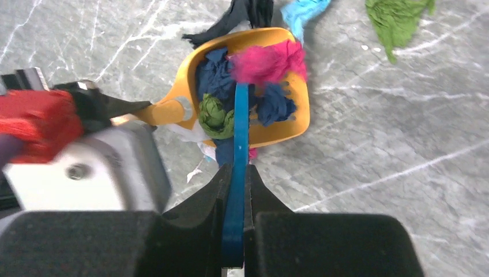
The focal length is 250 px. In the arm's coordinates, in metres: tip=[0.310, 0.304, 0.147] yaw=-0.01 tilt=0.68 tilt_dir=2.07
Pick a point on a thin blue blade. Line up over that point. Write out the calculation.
Thin blue blade: pixel (231, 247)
Going straight down, the gripper lands at: (283, 127)
Gap right in the image ≈ 0.024 m (measured parallel to the ground, though from here the point appears left of the landing spot)
Gap up in the image ≈ -0.001 m
Image right, in the arm's axes = (cos(yaw), sin(yaw)) = (cos(-0.01), sin(-0.01)) = (1.000, -0.010)
Image up, in the arm's axes = (-sin(yaw), cos(yaw)) = (0.010, 1.000)
Move = gap right × image right + gap up × image up = 0.024 × (1.000, -0.010) + (-0.001) × (0.010, 1.000) = (0.024, -0.001) m
Goal = tip + move = (0.310, 0.304) + (0.024, -0.001) = (0.334, 0.303) m
Distance to move = √(0.024² + (-0.001)²) = 0.024 m
Lined up before moving (within 0.02 m)? 0.024 ≥ 0.02, so no
